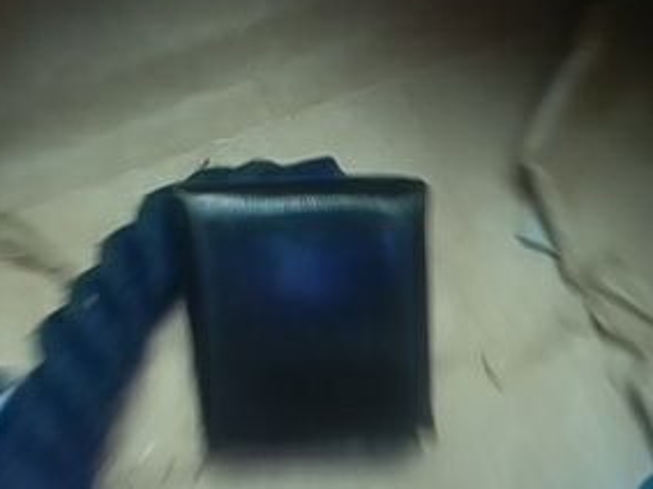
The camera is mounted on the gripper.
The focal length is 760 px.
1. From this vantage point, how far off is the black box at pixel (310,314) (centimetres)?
about 13.1 cm
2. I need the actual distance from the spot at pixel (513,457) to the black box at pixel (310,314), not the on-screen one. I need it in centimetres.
about 5.5 cm
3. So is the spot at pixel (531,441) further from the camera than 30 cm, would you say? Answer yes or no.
no
